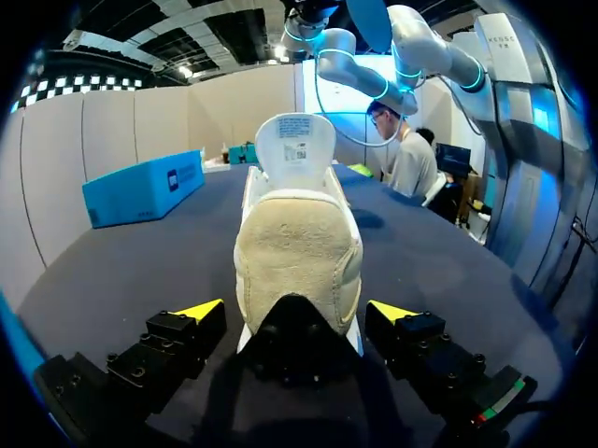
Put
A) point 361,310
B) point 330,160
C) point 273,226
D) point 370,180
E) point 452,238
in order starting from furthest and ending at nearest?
point 370,180, point 452,238, point 330,160, point 361,310, point 273,226

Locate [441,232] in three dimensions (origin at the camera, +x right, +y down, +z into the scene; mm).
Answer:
(266, 8, 295)

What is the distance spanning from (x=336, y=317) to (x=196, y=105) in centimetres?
290.4

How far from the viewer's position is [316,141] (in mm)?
182

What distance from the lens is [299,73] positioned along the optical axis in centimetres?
176.9

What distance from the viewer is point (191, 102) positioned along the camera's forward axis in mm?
1993

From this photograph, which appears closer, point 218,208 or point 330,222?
point 330,222

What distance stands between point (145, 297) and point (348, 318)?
0.730ft

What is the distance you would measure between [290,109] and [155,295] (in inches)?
91.79

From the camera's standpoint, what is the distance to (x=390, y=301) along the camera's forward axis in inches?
6.82

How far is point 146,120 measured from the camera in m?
1.616

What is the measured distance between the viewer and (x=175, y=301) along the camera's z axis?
0.569 feet

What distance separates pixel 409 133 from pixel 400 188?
329 millimetres

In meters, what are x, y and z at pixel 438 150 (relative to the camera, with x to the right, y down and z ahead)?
(1.825, -1.007, 1.926)

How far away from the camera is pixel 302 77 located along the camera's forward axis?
1.790 meters

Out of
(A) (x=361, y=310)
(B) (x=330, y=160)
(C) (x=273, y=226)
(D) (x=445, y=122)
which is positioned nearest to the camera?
(C) (x=273, y=226)

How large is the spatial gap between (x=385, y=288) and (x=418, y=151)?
0.902 meters

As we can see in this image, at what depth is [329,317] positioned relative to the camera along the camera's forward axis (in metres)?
0.081

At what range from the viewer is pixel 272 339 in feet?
0.244

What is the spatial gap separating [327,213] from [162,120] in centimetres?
282.6

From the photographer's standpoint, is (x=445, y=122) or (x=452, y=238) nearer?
(x=452, y=238)

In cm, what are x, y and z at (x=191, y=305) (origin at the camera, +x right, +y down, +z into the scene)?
(-10.9, 7.9, 17.1)

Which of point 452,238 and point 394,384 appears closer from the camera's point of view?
point 394,384
